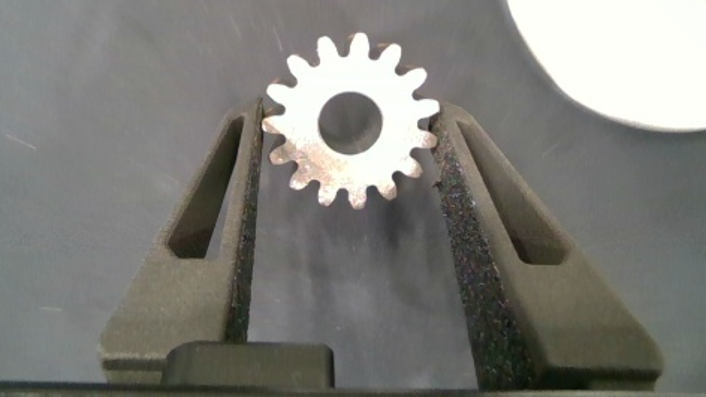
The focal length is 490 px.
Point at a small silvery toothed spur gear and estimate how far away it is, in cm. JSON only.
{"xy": [359, 75], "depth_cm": 11.3}
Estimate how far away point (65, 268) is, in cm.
17.7
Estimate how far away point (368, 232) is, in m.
0.179
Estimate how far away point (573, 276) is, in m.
0.074
